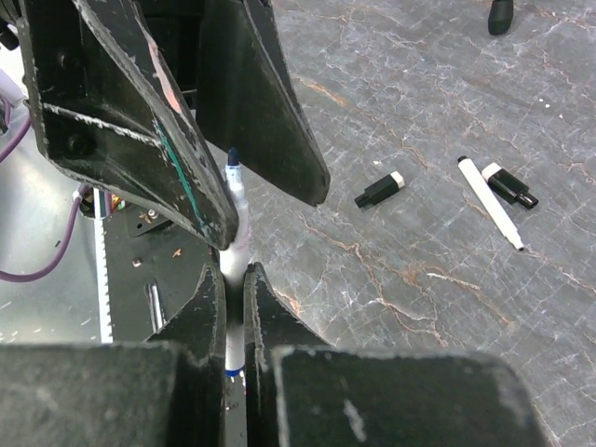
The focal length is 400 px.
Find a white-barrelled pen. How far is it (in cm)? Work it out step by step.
Position in the image: (467, 167)
Endpoints: (461, 157), (521, 249)
Apparent size = √((521 - 461)² + (249 - 157)²) = 110 px
True size ≈ 8.1 cm
Depth = focal length × true size / apparent size = 400 × 8.1 / 110 = 29.5 cm
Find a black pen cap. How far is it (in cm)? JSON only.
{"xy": [506, 185], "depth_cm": 28.2}
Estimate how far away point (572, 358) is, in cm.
23.1
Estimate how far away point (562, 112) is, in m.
0.300
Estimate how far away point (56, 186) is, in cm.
51.7
